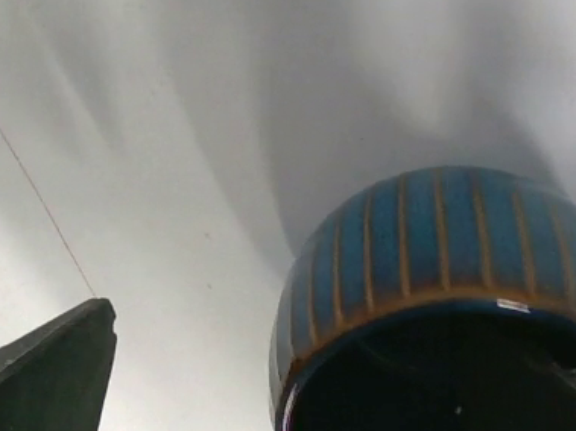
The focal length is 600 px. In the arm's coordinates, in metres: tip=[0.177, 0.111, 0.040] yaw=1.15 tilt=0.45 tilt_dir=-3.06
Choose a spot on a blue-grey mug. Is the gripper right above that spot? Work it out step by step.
Blue-grey mug: pixel (432, 248)
Where the gripper would land: (301, 260)
Offset right in the picture ≈ 0.035 m
Offset up in the picture ≈ 0.033 m
Picture right, in the arm's axes = (cos(yaw), sin(yaw)) = (cos(1.15), sin(1.15)) = (0.408, 0.913)
Picture up, in the arm's axes = (-sin(yaw), cos(yaw)) = (-0.913, 0.408)
Move = offset right * picture right + offset up * picture up = 0.035 * (0.408, 0.913) + 0.033 * (-0.913, 0.408) = (-0.016, 0.045) m
New position = tip + move = (0.177, 0.111) + (-0.016, 0.045) = (0.161, 0.156) m
Length of the move = sqrt((-0.016)^2 + 0.045^2) = 0.048 m
Lined up (within 0.02 m)? 0.048 >= 0.02, so no
